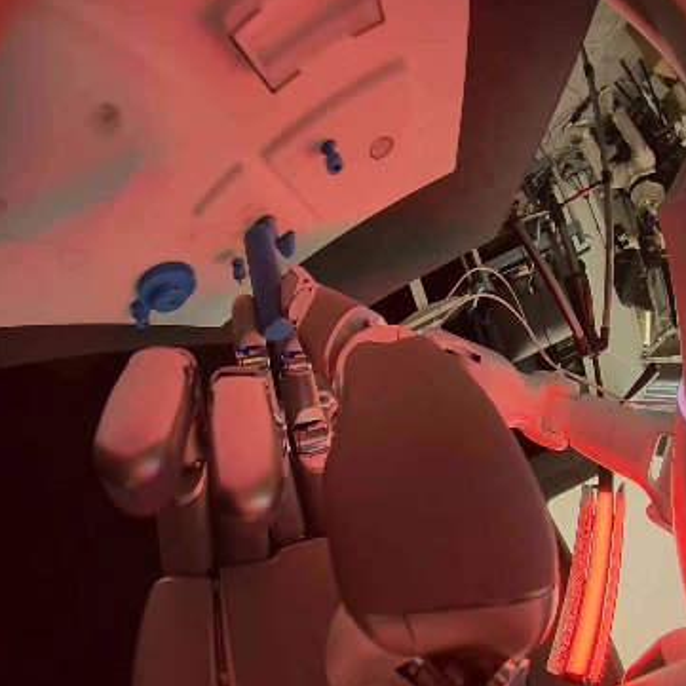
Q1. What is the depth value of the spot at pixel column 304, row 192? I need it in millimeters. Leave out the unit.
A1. 225

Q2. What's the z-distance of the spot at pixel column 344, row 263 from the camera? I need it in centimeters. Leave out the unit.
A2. 43.0

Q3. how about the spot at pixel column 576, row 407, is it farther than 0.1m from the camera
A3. Yes

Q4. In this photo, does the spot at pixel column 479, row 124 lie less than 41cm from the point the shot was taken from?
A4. Yes

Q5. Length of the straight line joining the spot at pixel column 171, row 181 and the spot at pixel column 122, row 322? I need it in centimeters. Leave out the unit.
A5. 17.0

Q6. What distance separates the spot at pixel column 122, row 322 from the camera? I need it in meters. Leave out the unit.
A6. 0.231

